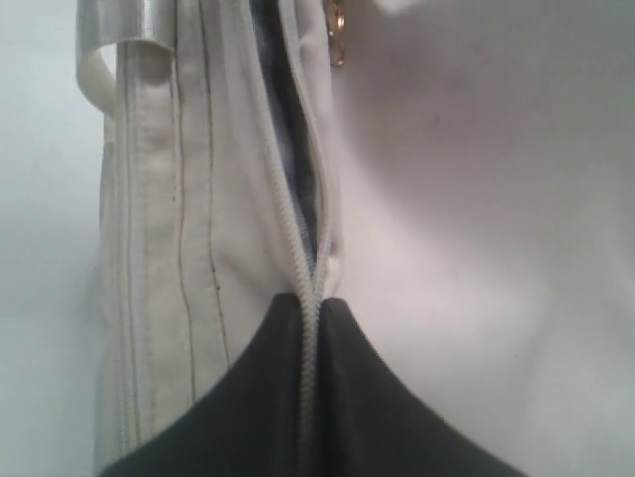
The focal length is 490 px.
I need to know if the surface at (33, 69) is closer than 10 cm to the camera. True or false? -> false
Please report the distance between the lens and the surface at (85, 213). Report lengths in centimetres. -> The depth is 30.5 cm.
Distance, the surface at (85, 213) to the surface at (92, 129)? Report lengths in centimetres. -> Just about 5.5 cm.
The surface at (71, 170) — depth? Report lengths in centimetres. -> Around 31.1 cm.
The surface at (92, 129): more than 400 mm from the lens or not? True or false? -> false
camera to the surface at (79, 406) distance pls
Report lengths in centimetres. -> I'd estimate 27.7 cm.
